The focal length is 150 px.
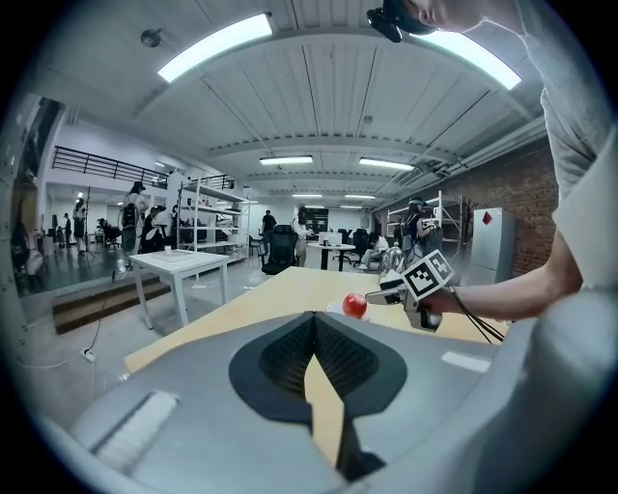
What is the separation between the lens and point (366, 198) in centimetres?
482.2

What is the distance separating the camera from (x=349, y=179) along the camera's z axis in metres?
4.217

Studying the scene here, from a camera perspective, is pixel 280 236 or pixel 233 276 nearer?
pixel 280 236

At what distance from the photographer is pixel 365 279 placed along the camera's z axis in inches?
33.07

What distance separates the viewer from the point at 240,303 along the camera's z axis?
47.6 cm

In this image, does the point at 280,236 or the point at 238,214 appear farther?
the point at 238,214

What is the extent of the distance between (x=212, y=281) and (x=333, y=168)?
4.123 meters

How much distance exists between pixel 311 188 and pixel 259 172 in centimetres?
186.4

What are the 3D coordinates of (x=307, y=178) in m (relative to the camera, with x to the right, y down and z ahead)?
(-0.083, -2.037, 4.342)

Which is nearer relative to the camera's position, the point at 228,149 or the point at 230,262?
the point at 228,149

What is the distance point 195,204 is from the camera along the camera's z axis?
228.2cm

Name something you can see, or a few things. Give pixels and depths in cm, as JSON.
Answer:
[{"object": "apple", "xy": [353, 306], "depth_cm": 40.3}]

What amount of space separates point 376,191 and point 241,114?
14.677ft

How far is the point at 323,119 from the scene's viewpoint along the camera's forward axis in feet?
6.390

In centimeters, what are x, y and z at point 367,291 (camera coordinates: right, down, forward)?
(27.3, 23.6, 64.9)

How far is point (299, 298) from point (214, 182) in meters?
8.446

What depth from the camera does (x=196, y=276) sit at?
2392 millimetres

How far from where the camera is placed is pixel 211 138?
2.284 meters
